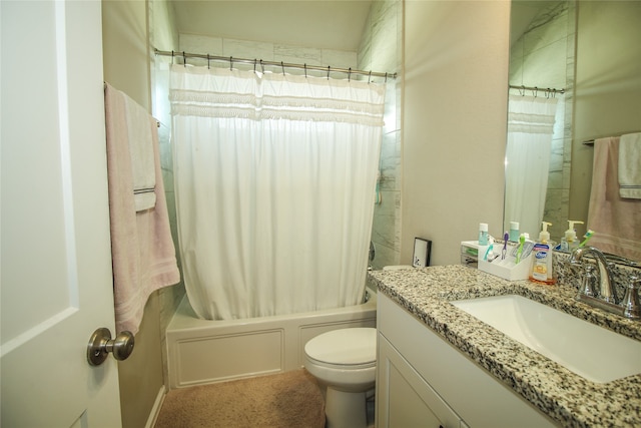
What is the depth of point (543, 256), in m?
0.95
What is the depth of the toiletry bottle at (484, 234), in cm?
115.1
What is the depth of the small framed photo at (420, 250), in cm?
164.7
